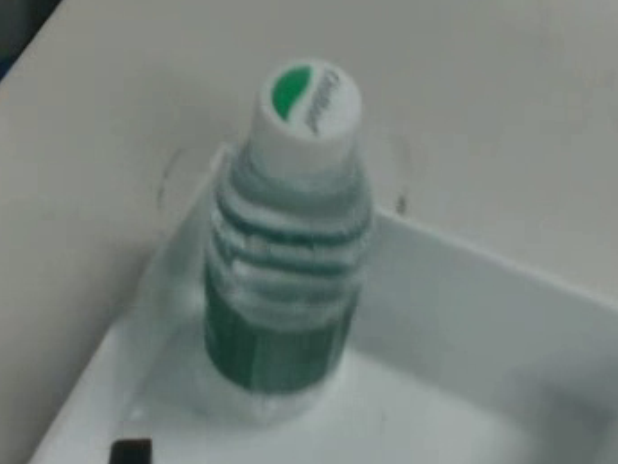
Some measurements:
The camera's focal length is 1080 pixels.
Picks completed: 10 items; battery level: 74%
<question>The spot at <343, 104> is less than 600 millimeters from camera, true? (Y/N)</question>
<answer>Y</answer>
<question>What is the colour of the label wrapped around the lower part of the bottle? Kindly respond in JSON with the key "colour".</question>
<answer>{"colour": "green"}</answer>
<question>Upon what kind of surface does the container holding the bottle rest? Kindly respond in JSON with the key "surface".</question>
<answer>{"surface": "a pale, flat surface with a few dark marks"}</answer>
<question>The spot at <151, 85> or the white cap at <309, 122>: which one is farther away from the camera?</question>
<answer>The spot at <151, 85>, by depth.</answer>
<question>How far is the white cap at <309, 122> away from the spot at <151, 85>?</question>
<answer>I'd say 229 millimeters.</answer>
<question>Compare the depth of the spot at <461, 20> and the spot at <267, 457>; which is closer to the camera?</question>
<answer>the spot at <267, 457></answer>
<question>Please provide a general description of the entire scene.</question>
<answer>A small clear bottle with a green label and a white cap stands upright in the corner of a white, open-topped container. The container rests on a pale surface that bears a few dark marks. The image is somewhat blurry, and a small dark object is visible at the bottom edge.</answer>
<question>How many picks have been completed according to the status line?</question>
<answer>10 items</answer>
